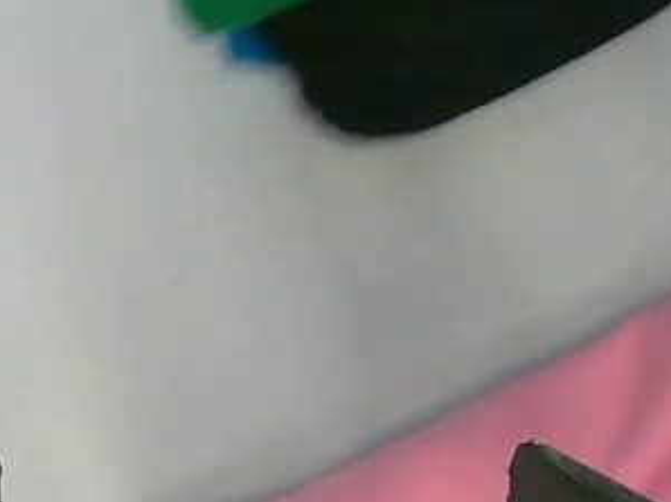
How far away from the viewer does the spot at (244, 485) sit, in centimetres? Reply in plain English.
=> The spot at (244, 485) has a depth from the camera of 33 cm.
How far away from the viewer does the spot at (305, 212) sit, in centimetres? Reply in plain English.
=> The spot at (305, 212) has a depth from the camera of 35 cm.
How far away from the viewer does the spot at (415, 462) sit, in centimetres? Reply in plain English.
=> The spot at (415, 462) has a depth from the camera of 31 cm.
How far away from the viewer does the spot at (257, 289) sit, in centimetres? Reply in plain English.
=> The spot at (257, 289) has a depth from the camera of 35 cm.
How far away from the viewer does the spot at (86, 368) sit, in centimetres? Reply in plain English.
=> The spot at (86, 368) has a depth from the camera of 36 cm.
